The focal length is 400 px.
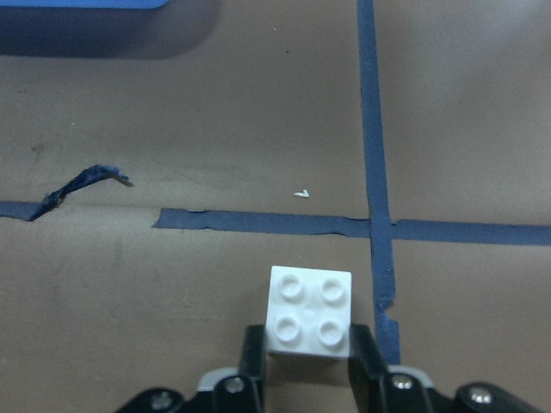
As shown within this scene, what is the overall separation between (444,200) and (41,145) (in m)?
0.205

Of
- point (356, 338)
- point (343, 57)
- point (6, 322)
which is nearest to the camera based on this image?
point (356, 338)

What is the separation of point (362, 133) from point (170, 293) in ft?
0.404

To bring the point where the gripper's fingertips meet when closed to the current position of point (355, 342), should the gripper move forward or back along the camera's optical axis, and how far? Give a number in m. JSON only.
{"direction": "back", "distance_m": 0.021}

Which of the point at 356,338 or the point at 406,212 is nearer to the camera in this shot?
the point at 356,338

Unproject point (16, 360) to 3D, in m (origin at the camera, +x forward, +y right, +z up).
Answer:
(0.164, -0.109, -0.065)

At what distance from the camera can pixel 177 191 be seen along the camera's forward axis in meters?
0.195

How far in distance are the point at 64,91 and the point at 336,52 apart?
6.06 inches

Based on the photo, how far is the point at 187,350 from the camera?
0.165m

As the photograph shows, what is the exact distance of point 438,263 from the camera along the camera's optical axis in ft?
0.591

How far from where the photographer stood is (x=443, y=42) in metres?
0.234

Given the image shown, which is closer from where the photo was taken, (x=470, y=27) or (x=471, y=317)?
(x=471, y=317)

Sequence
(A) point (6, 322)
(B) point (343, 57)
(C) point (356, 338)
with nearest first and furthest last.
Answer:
(C) point (356, 338), (A) point (6, 322), (B) point (343, 57)

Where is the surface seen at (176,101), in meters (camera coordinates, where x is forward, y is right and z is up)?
(0.216, -0.057, 0.055)

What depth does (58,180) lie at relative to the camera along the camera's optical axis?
0.197 metres

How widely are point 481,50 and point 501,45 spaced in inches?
0.52

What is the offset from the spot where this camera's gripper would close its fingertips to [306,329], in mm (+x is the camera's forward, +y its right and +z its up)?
(-12, -1, 13)

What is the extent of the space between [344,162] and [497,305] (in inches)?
3.72

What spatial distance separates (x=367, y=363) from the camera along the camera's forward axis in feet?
0.405

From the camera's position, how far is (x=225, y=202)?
0.631 feet

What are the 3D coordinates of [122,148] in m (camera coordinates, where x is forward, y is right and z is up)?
(0.204, -0.081, 0.028)

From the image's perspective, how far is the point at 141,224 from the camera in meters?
0.187

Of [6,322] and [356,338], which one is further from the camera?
[6,322]

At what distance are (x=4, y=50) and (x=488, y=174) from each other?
0.907 ft

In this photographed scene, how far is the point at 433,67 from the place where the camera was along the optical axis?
0.742 feet

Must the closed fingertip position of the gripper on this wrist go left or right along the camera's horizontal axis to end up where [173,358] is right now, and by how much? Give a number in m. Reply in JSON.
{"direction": "left", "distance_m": 0.055}

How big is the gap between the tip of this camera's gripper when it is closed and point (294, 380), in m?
0.012
